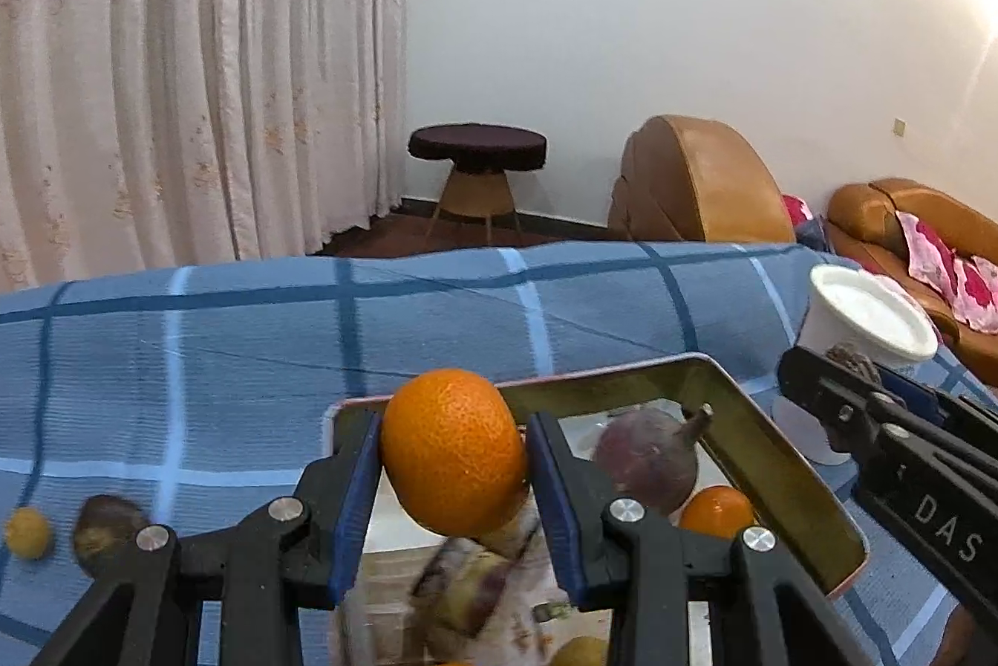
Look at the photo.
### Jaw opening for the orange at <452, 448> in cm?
3.4

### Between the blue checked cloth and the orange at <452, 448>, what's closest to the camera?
orange

